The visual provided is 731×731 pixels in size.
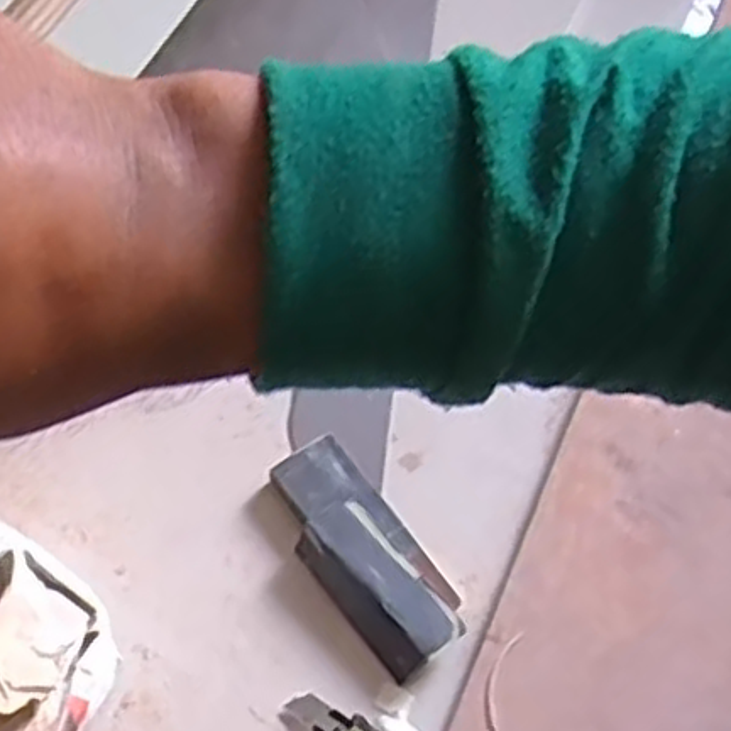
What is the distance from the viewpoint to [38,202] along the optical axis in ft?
0.565

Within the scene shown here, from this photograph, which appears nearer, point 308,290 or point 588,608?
point 308,290

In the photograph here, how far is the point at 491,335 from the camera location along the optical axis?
0.210 m

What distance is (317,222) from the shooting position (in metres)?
0.197

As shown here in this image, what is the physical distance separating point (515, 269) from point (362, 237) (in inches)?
1.14

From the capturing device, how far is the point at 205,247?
193mm

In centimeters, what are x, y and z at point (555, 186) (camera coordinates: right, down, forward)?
(3.5, -3.3, 20.2)

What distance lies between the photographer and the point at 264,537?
2.375 feet

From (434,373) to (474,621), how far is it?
1.659ft

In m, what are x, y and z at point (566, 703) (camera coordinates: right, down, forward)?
(0.126, 0.213, 0.662)

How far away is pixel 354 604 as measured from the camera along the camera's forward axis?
2.258 feet

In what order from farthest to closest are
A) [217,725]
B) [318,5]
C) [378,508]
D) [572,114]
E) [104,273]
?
[318,5] > [378,508] > [217,725] > [572,114] > [104,273]

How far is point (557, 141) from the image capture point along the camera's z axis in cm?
20.3

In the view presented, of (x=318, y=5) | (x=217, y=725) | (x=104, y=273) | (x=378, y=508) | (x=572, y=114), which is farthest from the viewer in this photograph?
(x=318, y=5)

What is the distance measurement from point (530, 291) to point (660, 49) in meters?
0.060

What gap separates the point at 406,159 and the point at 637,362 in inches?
2.78

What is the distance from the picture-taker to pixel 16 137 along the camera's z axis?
0.172 metres

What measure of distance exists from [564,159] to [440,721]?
0.523 meters

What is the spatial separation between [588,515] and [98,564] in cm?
34.4

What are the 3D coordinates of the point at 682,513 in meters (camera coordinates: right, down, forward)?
(0.229, 0.107, 0.769)

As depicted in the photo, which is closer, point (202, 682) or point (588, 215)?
point (588, 215)

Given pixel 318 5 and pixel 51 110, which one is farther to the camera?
pixel 318 5

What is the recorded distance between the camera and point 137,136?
0.637 feet
